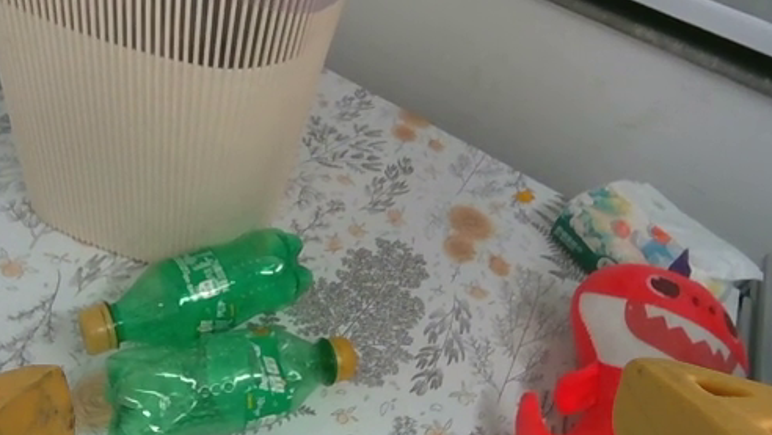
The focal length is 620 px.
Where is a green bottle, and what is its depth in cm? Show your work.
Location: (206, 289)
Edges: (81, 332), (297, 263)
Span in the image = sqrt((297 - 81)^2 + (332 - 263)^2) = 227 px
True span: about 15.1 cm
Distance from the camera = focal length * true span / span in the image = 620 * 15.1 / 227 = 41.2 cm
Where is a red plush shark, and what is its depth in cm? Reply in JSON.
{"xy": [631, 311], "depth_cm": 43.6}
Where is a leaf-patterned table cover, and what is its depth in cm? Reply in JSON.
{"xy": [433, 258], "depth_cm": 55.6}
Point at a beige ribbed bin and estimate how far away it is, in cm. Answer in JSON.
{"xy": [160, 33], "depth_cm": 33.9}
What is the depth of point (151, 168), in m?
0.409
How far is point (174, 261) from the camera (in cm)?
41.6
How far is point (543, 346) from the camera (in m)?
0.504
